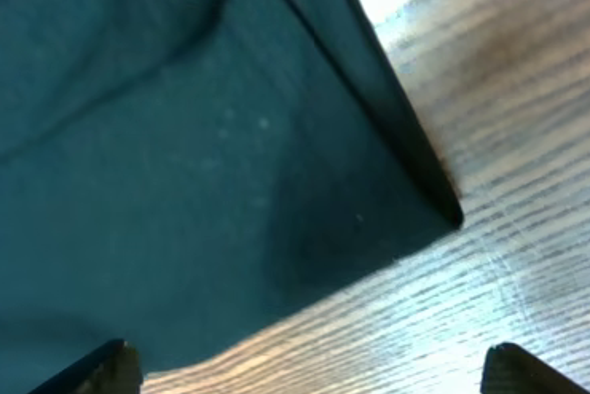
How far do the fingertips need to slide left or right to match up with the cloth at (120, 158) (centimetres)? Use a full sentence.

Taken left-right from the claw, the cloth at (120, 158) is located 6.5 centimetres to the left.

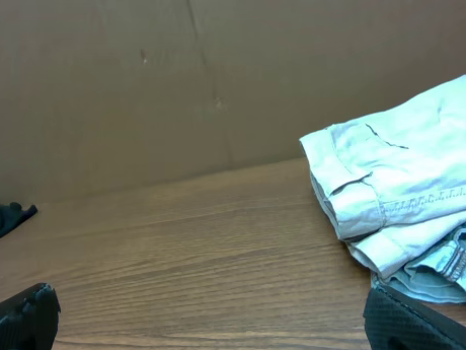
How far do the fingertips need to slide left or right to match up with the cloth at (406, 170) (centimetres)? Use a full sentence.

Taken left-right from the claw, the cloth at (406, 170) is located 18.6 centimetres to the right.

